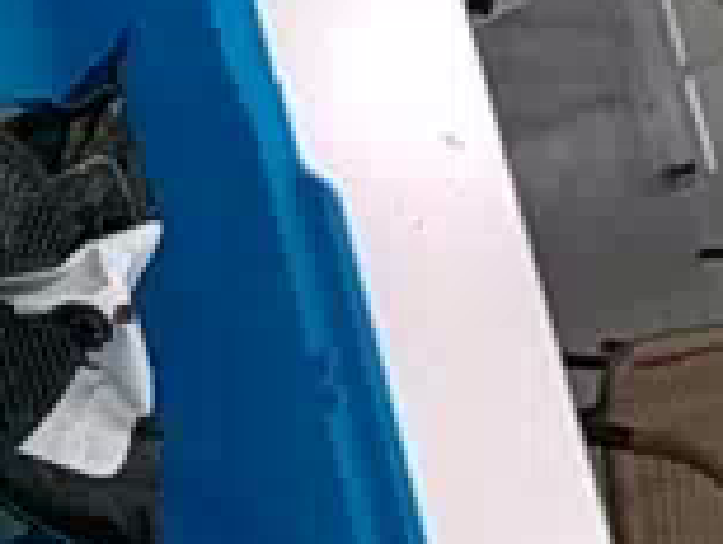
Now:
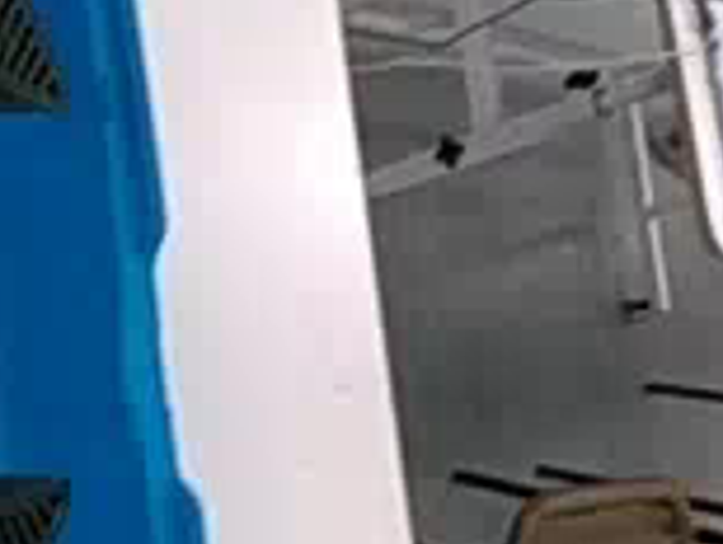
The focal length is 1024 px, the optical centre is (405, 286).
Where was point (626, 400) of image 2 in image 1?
[681, 269]
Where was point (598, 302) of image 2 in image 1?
[639, 172]
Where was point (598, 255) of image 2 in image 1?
[634, 125]
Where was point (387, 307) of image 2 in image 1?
hidden
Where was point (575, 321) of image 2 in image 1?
[620, 191]
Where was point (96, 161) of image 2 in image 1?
out of view
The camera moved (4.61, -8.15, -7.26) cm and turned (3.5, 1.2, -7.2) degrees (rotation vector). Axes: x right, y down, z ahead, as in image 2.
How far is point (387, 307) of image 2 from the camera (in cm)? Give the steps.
Same point in image 1: hidden, so can't triangulate
Depth by eye ≈ 168.5 cm
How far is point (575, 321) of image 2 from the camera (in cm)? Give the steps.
Same point in image 1: (620, 191)
Lens distortion: small
With the camera's turn undone = (620, 191) rotated by (-3.5, -1.2, 7.2) degrees = (603, 280)
Shift in y = 280 − 321 = -41 px
Pixels from centre = 280 − 286 = -6 px
Depth = (focal length × move down − pixels from centre × move ahead) / shift = (1024 × (-8.15) − (-6) × (-7.26)) / (-41) = (-8345.6 − 43.56) / (-41) = -8389.16 / (-41) = 204.6 cm
